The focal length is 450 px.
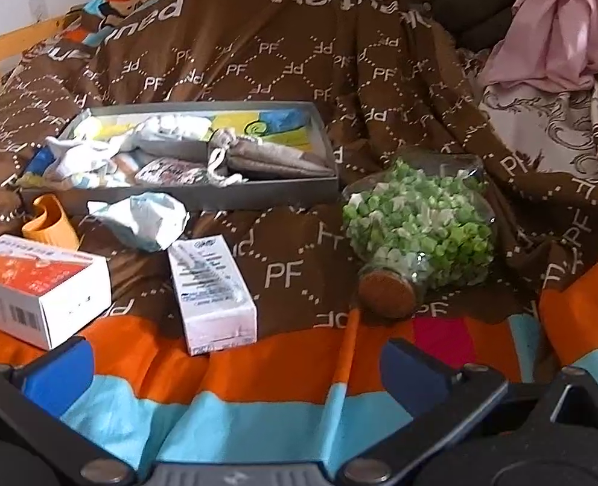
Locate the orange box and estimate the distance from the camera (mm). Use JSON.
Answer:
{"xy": [26, 291], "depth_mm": 264}

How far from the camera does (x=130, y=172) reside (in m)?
0.486

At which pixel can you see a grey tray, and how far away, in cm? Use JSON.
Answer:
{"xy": [274, 188], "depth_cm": 44.3}

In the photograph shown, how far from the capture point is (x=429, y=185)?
38.4 centimetres

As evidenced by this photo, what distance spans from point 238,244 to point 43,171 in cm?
25.6

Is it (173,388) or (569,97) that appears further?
(569,97)

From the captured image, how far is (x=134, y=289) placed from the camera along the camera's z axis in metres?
0.356

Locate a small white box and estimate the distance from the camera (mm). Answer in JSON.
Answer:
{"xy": [213, 294], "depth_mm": 323}

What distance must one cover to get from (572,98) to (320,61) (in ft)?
1.361

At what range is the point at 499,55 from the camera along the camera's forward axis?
60.8cm

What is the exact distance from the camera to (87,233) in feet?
1.346

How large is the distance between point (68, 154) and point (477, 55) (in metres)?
0.716

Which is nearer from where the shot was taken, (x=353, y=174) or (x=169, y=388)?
(x=169, y=388)

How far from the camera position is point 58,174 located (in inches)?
15.85

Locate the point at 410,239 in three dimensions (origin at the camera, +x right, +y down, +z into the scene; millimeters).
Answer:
(88, -2, 347)

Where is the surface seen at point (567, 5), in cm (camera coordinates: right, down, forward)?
(38.8, -32.0, 47.6)

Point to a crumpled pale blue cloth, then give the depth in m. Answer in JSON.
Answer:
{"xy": [147, 218], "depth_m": 0.386}

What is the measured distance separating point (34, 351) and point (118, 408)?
0.087 metres

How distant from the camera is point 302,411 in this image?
259 mm

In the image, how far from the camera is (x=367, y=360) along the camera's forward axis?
0.291 m

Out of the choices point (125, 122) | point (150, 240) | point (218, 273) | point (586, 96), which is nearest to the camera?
point (218, 273)

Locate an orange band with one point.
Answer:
(50,221)
